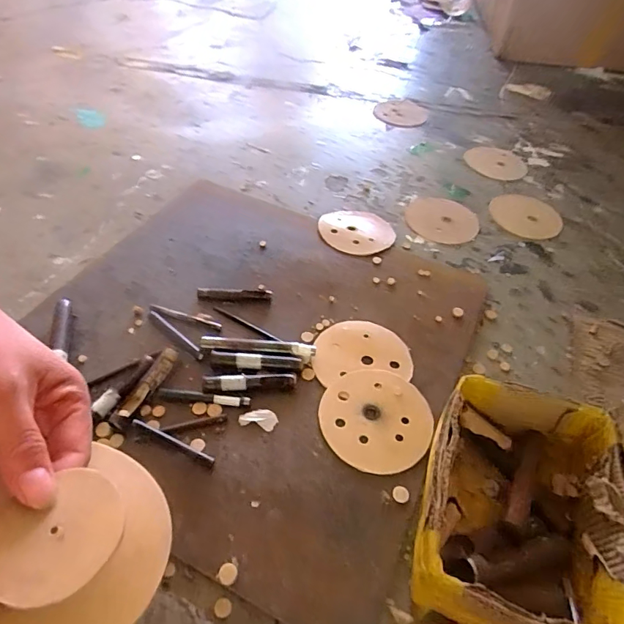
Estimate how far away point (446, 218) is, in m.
0.68
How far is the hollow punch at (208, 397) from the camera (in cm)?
44.4
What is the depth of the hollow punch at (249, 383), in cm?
45.4
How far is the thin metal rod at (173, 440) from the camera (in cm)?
41.2
